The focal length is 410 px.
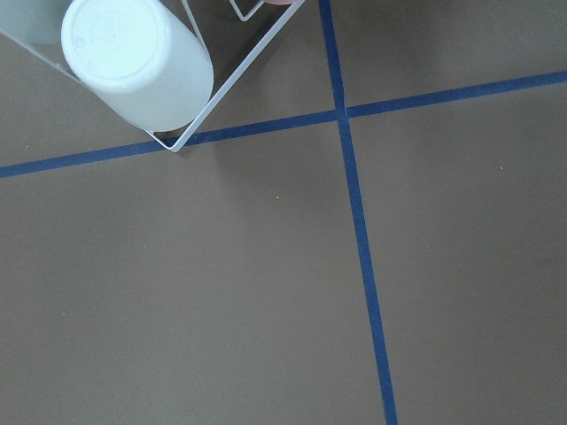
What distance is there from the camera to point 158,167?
371 millimetres

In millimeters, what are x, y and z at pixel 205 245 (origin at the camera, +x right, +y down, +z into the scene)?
(-70, 27, 367)

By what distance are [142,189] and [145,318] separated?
0.12 m

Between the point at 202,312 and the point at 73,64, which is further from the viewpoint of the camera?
the point at 202,312

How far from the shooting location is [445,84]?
0.35 metres

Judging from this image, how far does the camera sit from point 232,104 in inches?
14.47

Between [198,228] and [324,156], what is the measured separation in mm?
129

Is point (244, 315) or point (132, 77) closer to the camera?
point (132, 77)

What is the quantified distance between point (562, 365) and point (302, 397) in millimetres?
220

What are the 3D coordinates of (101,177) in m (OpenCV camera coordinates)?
(-0.166, -0.034, 0.374)

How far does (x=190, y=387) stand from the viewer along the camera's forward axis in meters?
0.36

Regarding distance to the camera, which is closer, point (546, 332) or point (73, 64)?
point (73, 64)

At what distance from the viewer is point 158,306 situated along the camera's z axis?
368mm

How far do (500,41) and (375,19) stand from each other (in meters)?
0.11

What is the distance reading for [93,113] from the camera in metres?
0.38

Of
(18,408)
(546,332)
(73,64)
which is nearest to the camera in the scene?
(73,64)

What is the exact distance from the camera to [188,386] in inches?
14.36

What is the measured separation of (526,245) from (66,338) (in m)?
0.41

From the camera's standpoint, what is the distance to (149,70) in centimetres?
21.1

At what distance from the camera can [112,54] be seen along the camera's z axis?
20.8cm

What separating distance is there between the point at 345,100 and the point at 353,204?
91mm

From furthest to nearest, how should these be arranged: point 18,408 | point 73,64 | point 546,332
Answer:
point 18,408
point 546,332
point 73,64

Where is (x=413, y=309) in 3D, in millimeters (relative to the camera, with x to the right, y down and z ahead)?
(111, 81, 353)
